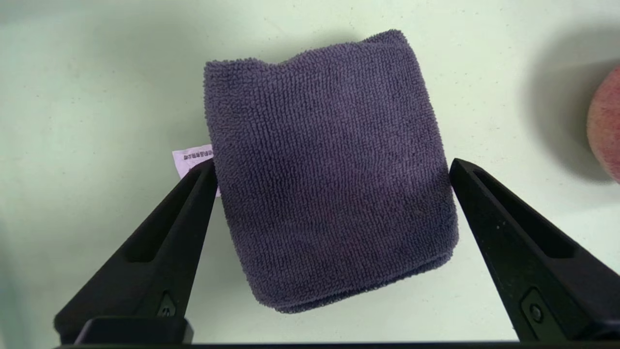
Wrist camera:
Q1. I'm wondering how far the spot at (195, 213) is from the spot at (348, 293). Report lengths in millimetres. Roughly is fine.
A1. 61 millimetres or so.

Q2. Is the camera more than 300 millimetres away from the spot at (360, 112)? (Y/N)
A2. N

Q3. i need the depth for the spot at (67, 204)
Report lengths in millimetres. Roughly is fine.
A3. Close to 154 millimetres.

